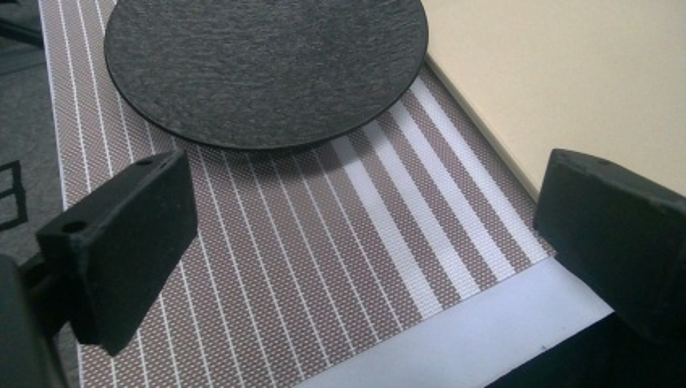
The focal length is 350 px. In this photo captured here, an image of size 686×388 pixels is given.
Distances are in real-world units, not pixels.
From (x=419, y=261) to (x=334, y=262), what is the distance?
4.5cm

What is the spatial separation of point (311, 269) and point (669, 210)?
0.145m

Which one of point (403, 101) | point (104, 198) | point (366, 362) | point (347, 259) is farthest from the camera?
point (403, 101)

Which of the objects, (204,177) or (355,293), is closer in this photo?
(355,293)

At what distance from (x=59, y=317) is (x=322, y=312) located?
0.126m

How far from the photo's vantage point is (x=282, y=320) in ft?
0.554

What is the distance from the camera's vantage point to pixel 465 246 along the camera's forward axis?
190 mm

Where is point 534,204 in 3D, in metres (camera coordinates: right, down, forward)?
(0.111, 0.006, 0.203)

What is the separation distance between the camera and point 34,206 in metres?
0.866

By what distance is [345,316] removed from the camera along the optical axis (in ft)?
0.562

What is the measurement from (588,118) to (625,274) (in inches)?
7.90

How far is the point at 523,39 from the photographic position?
260 millimetres

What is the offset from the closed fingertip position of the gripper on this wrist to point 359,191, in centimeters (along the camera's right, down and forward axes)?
(0.5, 0.3, 9.5)

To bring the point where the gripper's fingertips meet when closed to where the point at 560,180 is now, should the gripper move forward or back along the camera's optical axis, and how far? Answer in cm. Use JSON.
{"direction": "back", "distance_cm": 2.6}

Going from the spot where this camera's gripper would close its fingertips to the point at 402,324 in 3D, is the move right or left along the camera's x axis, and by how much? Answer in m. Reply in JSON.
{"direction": "right", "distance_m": 0.024}

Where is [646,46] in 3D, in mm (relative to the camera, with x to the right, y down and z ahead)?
(228, -112, 263)

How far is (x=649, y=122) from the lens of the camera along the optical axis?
230 millimetres

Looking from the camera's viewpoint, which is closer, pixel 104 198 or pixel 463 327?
pixel 104 198

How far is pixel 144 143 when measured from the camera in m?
0.210

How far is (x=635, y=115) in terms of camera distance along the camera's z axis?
232 millimetres

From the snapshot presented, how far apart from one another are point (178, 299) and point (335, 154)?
0.377 feet

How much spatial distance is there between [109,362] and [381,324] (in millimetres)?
125

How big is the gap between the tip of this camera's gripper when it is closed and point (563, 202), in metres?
0.054

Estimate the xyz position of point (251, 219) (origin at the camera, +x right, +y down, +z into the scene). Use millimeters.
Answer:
(-50, 13, 192)

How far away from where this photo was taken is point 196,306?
0.170 meters

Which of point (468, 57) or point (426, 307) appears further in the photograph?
point (468, 57)

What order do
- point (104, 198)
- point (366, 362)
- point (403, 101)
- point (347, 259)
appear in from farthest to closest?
point (403, 101), point (347, 259), point (366, 362), point (104, 198)
